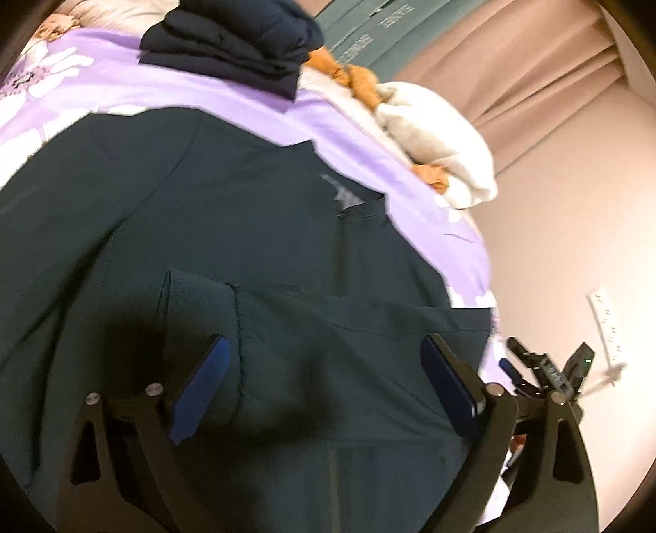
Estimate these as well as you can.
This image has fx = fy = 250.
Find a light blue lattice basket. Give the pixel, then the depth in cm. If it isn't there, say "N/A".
N/A
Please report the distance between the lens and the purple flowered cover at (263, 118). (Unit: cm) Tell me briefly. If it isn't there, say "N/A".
Relative to the camera, the purple flowered cover at (263, 118) sits at a depth of 33.1cm.
